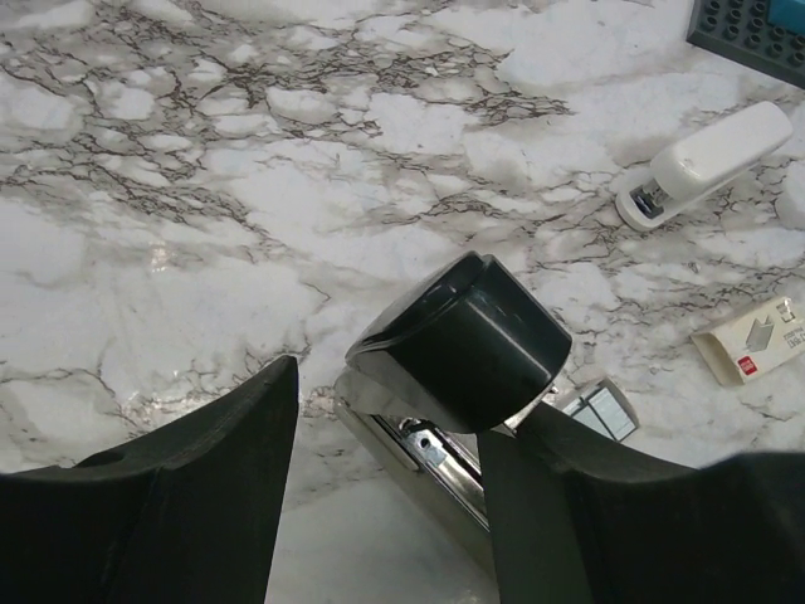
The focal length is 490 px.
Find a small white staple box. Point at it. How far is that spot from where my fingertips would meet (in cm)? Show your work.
Where the fingertips would meet: pixel (384, 370), depth ≈ 14.9 cm
Small white staple box: pixel (742, 346), depth ≈ 25.2 cm
Ahead = object depth − fingertip depth = 25.2 − 14.9 = 10.3 cm
Right of the fingertips ≈ 18.0 cm
Down from the fingertips ≈ 0.1 cm
Straight-line distance = √(ahead² + right² + down²) = √(10.3² + 18.0² + 0.1²) = 20.7 cm
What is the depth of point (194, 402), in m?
0.22
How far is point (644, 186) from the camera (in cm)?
27.0
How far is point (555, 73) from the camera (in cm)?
31.2
